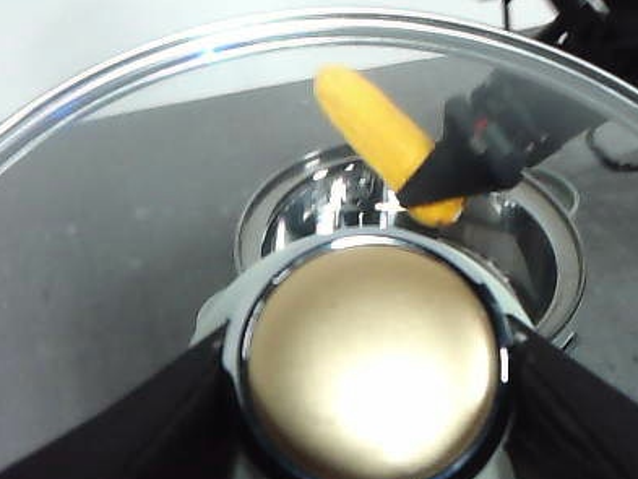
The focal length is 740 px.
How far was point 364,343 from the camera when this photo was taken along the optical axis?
0.106m

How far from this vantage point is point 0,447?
54.8 centimetres

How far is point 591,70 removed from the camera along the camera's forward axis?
209mm

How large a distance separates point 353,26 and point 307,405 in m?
0.142

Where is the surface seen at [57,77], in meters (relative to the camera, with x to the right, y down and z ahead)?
(-0.286, -0.179, 0.824)

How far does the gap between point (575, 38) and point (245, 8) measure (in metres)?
0.538

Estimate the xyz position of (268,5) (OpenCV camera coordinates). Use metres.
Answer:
(-0.059, -0.272, 0.848)

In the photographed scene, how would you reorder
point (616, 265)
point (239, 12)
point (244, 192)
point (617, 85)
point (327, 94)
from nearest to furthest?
point (617, 85), point (327, 94), point (616, 265), point (244, 192), point (239, 12)

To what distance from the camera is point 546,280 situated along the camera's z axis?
1.721ft

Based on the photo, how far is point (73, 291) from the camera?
2.149ft

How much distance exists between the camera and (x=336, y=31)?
8.48 inches

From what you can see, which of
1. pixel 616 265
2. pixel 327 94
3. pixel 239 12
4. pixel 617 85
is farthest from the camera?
pixel 239 12

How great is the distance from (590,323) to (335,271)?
0.560 meters

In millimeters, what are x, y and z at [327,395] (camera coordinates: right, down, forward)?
(1, 21, 103)

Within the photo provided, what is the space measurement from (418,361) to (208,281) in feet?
1.861

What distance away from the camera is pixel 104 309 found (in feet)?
2.102

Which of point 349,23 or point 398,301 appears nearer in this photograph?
point 398,301

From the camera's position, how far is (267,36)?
212 millimetres

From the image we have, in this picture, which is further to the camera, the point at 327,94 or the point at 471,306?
the point at 327,94

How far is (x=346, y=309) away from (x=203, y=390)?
0.90 inches

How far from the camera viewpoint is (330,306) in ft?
0.359

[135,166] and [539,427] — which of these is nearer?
[539,427]

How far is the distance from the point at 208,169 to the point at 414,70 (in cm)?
30.2
